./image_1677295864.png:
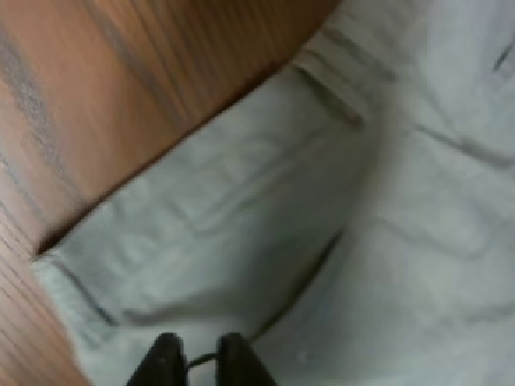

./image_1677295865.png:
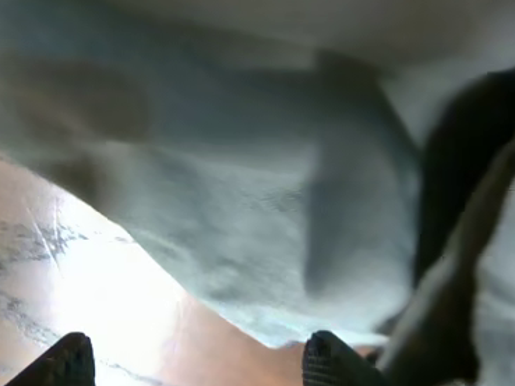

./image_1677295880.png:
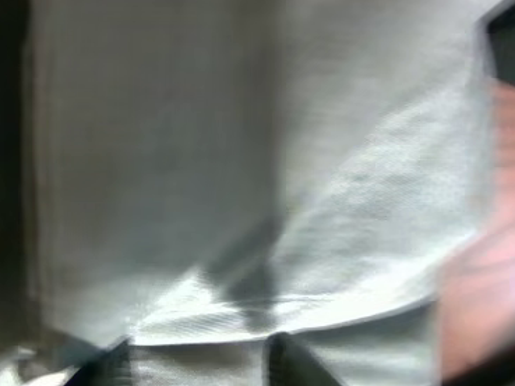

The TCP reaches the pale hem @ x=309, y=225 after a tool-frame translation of 33 mm right, 6 mm up and 46 mm forward.
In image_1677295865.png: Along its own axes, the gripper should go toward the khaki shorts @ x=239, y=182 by 12 mm right and 19 mm up.
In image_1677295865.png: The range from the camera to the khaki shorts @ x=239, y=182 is 128 mm.
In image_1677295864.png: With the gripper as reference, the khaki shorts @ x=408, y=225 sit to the right.
